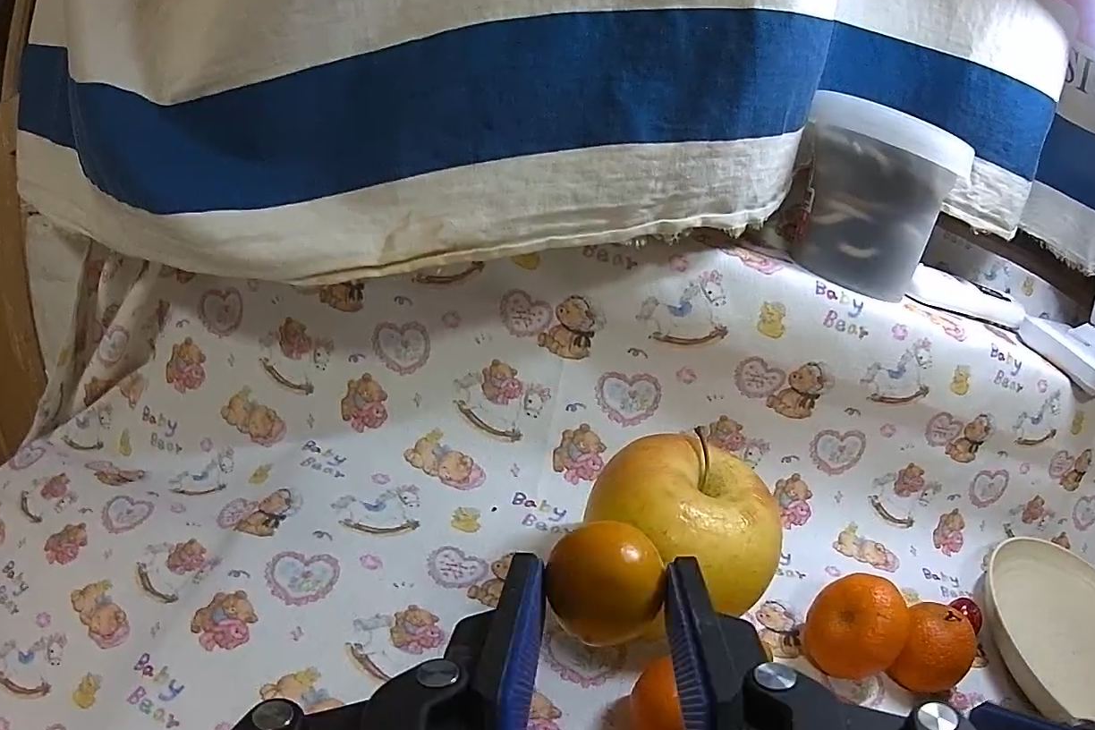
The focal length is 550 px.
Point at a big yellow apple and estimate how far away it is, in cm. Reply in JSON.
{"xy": [678, 488], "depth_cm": 21.1}
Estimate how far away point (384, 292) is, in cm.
28.2
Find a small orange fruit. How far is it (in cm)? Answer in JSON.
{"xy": [937, 657], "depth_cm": 20.6}
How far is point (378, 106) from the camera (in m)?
0.193
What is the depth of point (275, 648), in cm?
18.2
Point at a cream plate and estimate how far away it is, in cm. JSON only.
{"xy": [1046, 629], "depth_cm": 26.0}
